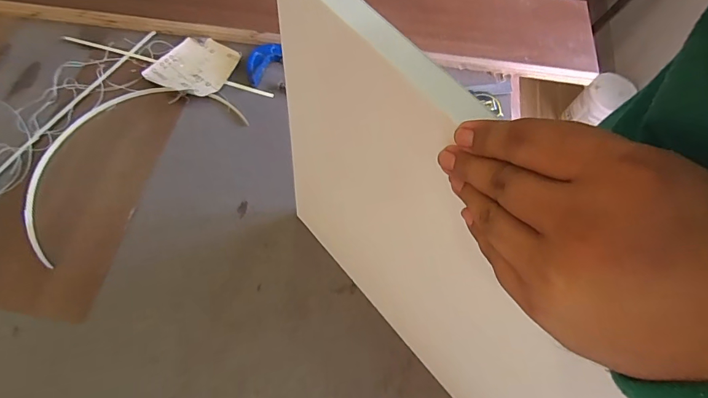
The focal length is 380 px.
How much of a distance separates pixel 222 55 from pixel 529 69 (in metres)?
0.606

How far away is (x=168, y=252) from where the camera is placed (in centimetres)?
58.6

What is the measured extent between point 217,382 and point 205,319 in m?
0.090

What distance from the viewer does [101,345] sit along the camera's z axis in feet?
1.774

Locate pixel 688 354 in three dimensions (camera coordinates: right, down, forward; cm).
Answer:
(11.3, 5.3, 12.9)

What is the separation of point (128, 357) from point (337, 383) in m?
0.300

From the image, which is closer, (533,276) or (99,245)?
(533,276)

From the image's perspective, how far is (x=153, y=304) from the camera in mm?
565

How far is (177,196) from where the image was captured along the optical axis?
637 millimetres

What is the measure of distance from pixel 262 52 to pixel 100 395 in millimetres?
627

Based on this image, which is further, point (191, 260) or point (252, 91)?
point (252, 91)

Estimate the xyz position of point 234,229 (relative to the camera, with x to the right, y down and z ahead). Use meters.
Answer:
(-0.194, 0.049, 0.617)

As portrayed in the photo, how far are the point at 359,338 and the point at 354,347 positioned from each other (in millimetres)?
14

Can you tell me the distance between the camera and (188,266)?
1.911ft

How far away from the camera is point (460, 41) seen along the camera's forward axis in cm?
75.7

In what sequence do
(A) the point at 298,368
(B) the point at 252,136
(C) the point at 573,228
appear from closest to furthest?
(C) the point at 573,228
(A) the point at 298,368
(B) the point at 252,136

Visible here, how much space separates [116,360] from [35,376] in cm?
10.0

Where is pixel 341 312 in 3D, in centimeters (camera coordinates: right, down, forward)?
(-1.9, 17.4, 58.1)

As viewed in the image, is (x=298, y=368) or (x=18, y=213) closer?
(x=298, y=368)

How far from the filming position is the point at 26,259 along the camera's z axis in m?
0.575

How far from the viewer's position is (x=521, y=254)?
5.93 inches

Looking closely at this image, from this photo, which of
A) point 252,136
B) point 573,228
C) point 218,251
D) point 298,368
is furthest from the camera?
point 252,136

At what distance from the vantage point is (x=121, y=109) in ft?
2.281
